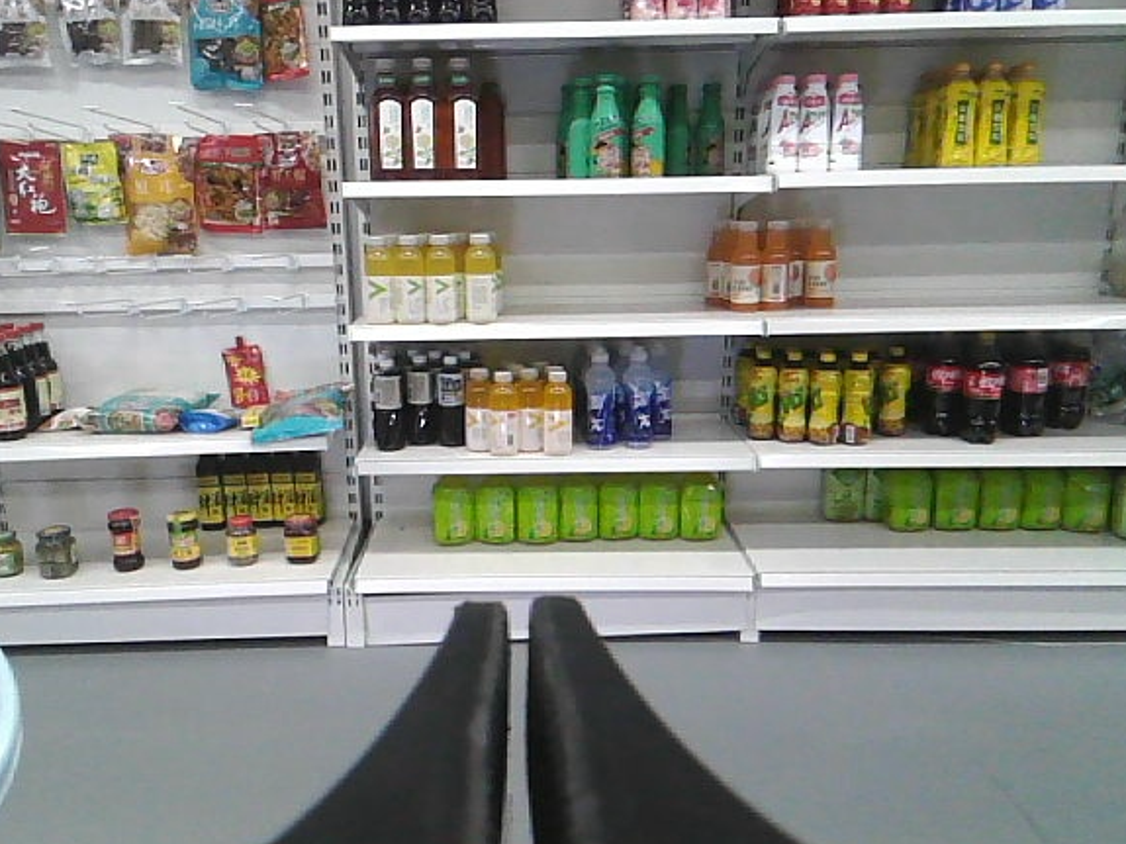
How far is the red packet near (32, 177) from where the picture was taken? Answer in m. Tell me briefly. The camera is 2.24 m from the red packet near (32, 177).
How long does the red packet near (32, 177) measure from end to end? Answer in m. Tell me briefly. Probably 0.20 m.
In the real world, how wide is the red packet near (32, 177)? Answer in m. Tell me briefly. The red packet near (32, 177): about 0.13 m.
